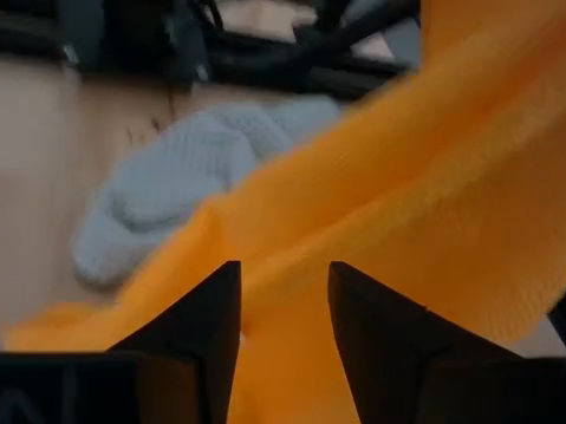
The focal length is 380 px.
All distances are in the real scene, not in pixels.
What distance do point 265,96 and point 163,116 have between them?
11.3cm

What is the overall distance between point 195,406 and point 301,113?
33.3cm

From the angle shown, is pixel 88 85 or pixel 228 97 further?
pixel 228 97

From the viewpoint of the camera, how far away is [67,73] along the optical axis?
0.316 meters

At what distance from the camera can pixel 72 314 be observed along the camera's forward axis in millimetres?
211

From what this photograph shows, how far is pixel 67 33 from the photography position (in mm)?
308

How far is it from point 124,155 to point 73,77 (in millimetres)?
93

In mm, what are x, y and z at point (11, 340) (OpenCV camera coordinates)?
(-147, 69, 194)

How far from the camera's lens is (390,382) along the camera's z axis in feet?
0.240

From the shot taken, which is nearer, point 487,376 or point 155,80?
point 487,376

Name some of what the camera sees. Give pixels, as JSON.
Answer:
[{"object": "hanging orange cloth", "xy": [444, 202]}]

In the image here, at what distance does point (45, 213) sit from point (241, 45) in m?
0.258

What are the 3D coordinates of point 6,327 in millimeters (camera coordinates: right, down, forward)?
(-152, 64, 199)

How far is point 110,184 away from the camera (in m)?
0.235

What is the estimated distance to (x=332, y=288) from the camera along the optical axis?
109mm

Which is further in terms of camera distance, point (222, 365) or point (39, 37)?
point (39, 37)

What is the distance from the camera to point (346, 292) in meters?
0.094

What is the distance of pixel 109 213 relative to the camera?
227 mm
